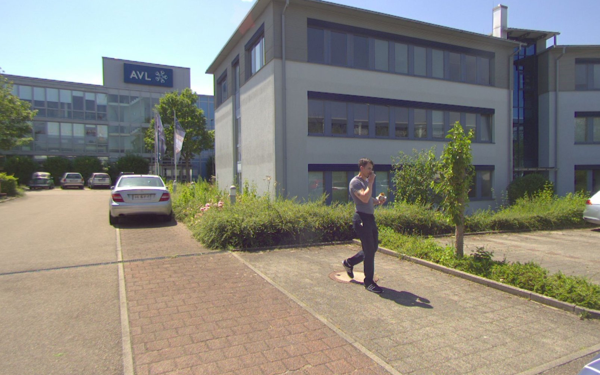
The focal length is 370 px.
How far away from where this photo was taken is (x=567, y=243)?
8949 mm

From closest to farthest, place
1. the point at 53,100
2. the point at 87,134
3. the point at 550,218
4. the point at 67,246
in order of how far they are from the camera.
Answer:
1. the point at 67,246
2. the point at 550,218
3. the point at 53,100
4. the point at 87,134

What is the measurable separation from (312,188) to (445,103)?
893 centimetres

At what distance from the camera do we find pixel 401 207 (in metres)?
9.79

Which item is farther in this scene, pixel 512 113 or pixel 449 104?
pixel 512 113

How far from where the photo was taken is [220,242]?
7.38 metres

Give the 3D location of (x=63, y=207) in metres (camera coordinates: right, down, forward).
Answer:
(-10.62, 0.83, 16.59)

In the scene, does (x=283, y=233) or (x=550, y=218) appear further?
(x=550, y=218)

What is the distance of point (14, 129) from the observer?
31400 millimetres

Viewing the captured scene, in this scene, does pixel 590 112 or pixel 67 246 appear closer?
pixel 67 246

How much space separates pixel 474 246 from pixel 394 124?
1153cm

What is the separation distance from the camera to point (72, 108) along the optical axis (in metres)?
41.8

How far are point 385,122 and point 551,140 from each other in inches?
475

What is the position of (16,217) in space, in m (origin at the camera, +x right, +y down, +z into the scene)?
(-9.78, 0.98, 12.79)

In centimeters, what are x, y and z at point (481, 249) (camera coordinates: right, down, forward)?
(384, 127, 786)

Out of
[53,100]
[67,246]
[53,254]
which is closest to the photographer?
[53,254]

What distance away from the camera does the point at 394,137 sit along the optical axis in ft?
61.2

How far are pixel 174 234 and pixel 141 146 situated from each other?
4102cm

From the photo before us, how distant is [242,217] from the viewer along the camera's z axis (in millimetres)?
7641

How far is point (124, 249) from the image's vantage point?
715 cm

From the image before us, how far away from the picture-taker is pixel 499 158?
21719 mm

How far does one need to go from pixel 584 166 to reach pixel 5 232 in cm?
2853

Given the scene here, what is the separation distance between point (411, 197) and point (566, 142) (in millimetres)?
16481
